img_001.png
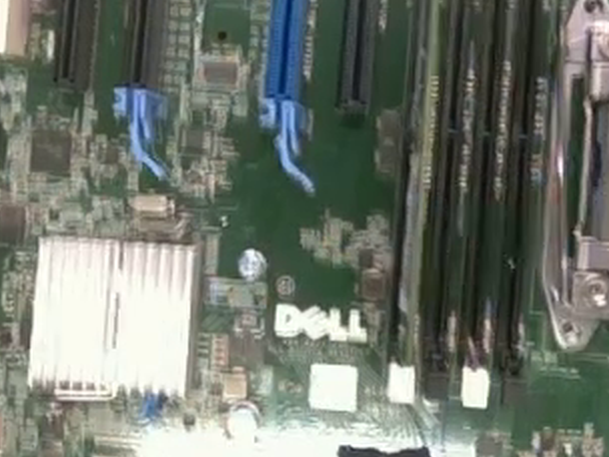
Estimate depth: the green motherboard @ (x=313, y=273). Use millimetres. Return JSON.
{"answer_mm": 229}
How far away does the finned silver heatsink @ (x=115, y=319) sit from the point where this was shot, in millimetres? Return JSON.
{"answer_mm": 228}
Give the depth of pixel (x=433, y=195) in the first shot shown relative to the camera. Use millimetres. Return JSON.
{"answer_mm": 225}
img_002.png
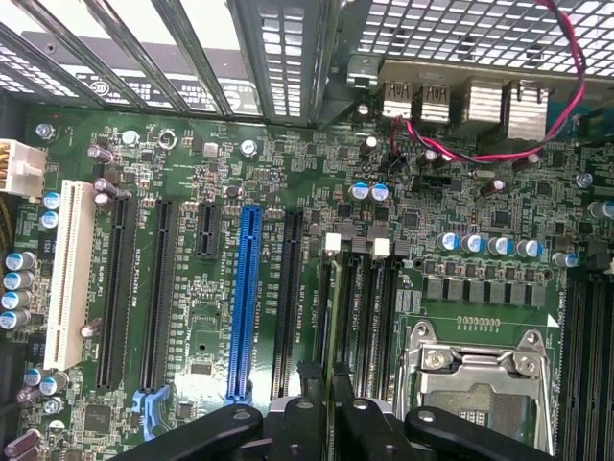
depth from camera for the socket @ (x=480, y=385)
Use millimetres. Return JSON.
{"answer_mm": 183}
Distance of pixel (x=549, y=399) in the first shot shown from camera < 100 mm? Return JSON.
{"answer": false}
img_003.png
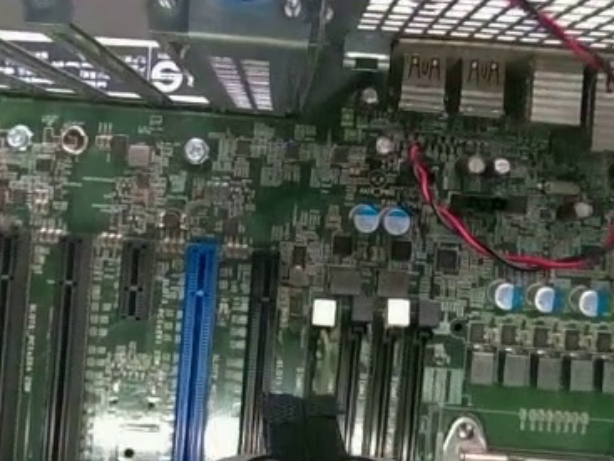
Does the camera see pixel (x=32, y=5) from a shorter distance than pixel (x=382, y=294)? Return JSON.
{"answer": true}
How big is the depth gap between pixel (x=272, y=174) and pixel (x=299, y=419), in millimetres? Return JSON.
{"answer_mm": 84}
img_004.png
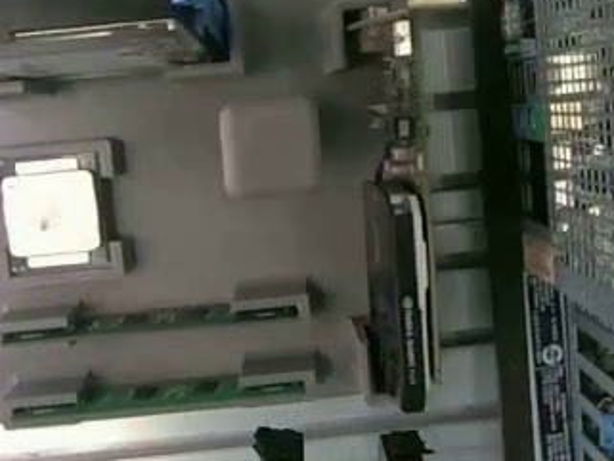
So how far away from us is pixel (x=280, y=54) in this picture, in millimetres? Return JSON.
{"answer_mm": 353}
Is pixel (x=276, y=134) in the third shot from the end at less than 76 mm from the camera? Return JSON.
{"answer": false}
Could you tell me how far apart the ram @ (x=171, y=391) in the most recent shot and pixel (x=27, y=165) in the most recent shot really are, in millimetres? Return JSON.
{"answer_mm": 125}
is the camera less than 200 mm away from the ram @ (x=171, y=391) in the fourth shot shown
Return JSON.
{"answer": false}
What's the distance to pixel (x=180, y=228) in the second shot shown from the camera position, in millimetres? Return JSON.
{"answer_mm": 185}
